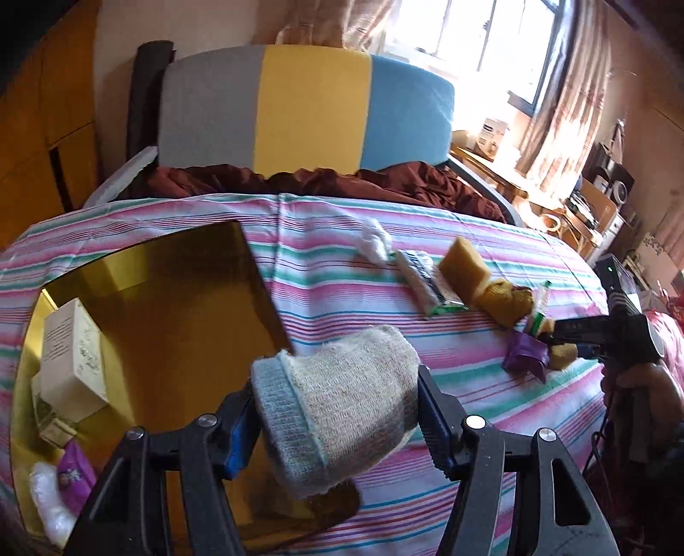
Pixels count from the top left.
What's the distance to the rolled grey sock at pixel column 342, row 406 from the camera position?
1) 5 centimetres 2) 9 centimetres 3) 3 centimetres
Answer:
2
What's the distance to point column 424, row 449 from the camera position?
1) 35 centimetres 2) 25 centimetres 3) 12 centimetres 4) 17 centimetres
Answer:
4
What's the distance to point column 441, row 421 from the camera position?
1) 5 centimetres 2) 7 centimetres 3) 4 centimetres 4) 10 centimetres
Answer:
2
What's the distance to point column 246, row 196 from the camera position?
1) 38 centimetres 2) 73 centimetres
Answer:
1
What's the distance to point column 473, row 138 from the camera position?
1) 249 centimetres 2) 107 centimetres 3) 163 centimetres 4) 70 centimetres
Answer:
2
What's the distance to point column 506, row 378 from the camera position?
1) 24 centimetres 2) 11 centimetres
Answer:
1
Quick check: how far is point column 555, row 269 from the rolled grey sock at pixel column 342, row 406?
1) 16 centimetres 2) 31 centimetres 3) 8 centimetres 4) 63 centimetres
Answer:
4
